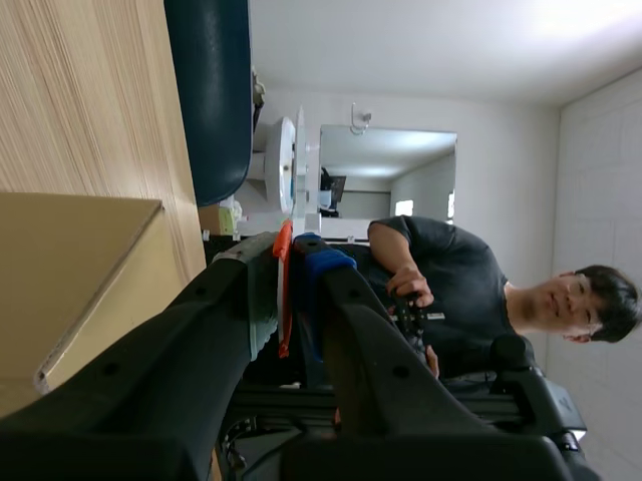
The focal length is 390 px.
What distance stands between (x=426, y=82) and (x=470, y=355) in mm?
1879

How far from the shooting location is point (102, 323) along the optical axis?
135 millimetres

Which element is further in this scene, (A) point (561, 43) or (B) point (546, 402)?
(A) point (561, 43)

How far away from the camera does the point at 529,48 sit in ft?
6.34

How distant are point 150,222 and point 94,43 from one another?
0.21 meters

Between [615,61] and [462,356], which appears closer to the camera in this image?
[462,356]

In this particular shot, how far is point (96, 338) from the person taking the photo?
0.13 m

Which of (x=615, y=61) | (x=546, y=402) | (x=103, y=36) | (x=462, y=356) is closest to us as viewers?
(x=103, y=36)

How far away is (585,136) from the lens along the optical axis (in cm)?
238.7

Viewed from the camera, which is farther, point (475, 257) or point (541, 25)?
point (541, 25)

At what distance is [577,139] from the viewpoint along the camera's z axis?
2454 mm

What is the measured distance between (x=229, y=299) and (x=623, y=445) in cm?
269.8

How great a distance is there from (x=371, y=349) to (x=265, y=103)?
8.892 feet

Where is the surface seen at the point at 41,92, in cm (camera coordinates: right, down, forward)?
(-17.7, -9.0, 24.0)

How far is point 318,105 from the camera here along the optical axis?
2603mm

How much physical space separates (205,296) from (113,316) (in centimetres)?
7.6

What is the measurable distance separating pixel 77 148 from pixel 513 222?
276.2 cm

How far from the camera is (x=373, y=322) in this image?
7.9 centimetres

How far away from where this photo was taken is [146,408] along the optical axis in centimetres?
6.2

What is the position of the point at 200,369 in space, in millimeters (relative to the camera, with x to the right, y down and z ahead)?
(-25, 26, 78)

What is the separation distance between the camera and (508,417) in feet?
2.73

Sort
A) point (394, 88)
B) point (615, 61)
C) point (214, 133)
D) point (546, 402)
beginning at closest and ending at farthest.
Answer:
point (214, 133) → point (546, 402) → point (615, 61) → point (394, 88)

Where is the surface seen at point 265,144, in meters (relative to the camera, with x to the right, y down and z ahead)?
(-0.401, -0.605, 2.548)
